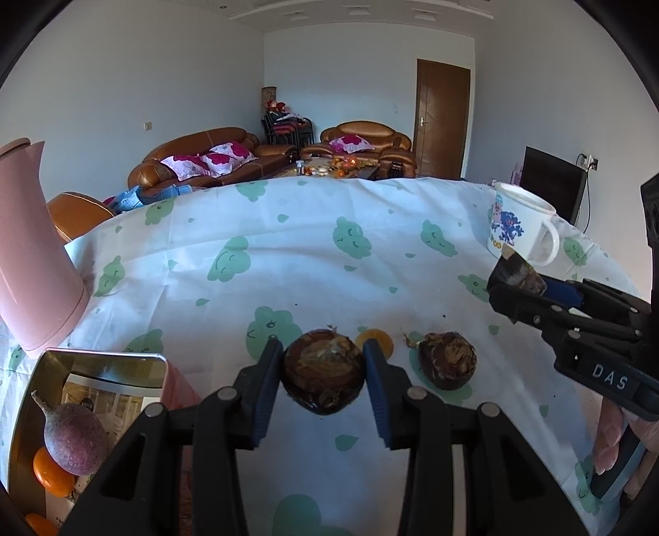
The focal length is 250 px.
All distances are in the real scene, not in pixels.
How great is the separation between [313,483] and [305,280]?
0.177m

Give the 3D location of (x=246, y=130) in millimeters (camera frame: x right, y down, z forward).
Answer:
(-1193, -2390, 3333)

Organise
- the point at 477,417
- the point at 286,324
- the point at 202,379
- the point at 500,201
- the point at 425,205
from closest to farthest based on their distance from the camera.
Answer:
1. the point at 477,417
2. the point at 202,379
3. the point at 286,324
4. the point at 500,201
5. the point at 425,205

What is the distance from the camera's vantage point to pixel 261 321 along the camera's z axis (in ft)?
0.662

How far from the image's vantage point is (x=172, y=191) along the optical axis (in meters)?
1.206

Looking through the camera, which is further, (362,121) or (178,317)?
(362,121)

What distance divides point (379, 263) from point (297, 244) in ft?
0.316

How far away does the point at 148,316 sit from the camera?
199 mm

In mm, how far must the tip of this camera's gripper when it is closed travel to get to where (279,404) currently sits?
52

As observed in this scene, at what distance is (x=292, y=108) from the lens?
3.532 m

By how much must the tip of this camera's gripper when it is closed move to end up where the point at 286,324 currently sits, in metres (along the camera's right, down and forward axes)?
(-0.029, -0.001, 0.069)

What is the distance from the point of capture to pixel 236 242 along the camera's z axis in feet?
0.914

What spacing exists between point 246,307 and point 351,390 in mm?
144

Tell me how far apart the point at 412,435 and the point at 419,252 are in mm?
262

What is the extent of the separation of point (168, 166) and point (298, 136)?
2176 millimetres

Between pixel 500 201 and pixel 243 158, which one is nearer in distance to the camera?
pixel 500 201

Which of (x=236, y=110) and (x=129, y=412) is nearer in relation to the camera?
(x=129, y=412)

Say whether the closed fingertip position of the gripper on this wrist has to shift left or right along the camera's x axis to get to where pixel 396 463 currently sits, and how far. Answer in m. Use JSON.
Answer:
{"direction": "right", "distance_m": 0.042}

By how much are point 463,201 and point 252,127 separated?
13.542ft

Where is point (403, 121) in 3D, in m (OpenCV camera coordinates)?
(1.283, -2.533, 3.243)

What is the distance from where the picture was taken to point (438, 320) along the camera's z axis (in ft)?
0.654

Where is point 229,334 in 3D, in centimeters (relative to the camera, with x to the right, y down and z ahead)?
(-7.5, 4.2, 19.0)

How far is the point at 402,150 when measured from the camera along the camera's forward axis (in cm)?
299.4

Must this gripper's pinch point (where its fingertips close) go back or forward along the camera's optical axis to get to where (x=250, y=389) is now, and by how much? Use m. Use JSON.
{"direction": "back", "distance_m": 0.051}

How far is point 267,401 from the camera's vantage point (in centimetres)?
8.3

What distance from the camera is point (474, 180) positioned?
3.105m

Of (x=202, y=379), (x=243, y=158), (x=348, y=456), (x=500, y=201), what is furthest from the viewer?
(x=243, y=158)
